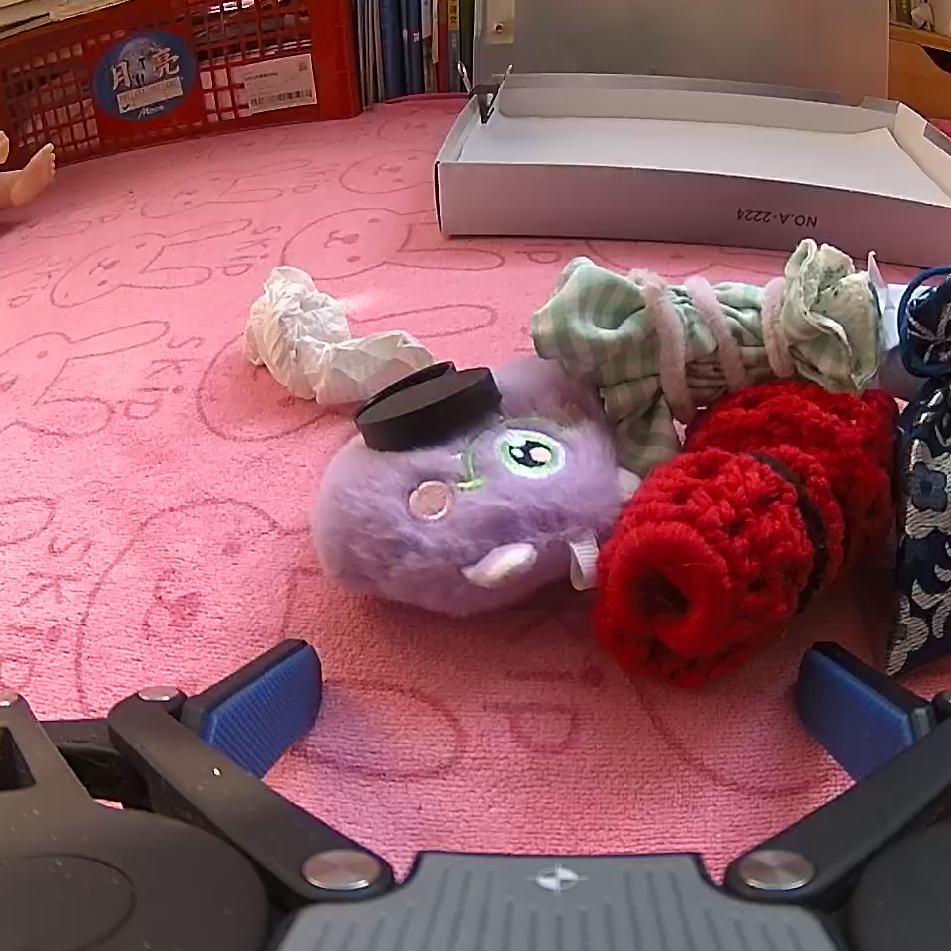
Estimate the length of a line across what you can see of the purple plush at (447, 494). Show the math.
Real size ≈ 7.3 cm
Endpoints: (316, 554), (608, 422)
Apparent size = √((608 - 316)² + (554 - 422)²) = 320 px
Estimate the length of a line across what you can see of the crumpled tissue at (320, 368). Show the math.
Real size ≈ 2.9 cm
Endpoints: (303, 398), (348, 321)
Apparent size = √((348 - 303)² + (398 - 321)²) = 89 px
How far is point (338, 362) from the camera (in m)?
0.213
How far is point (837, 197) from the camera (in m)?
0.289
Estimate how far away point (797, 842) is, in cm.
6.4
